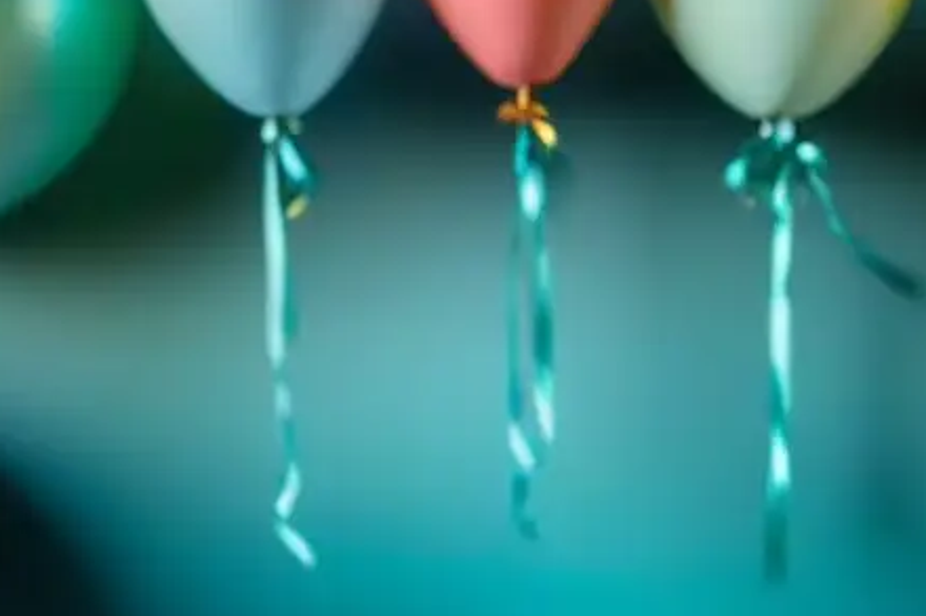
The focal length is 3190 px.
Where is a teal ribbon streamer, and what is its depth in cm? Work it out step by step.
Pixel: (777, 194)
Edges: (781, 577), (794, 125)
Size in the image = √((794 − 781)² + (577 − 125)²) = 452 px
Real size ≈ 11.6 cm
Depth = focal length × real size ÷ size in the image = 3190 × 11.6 ÷ 452 = 81.9 cm
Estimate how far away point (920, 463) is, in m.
0.85
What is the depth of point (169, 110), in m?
0.84
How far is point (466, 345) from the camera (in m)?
0.85
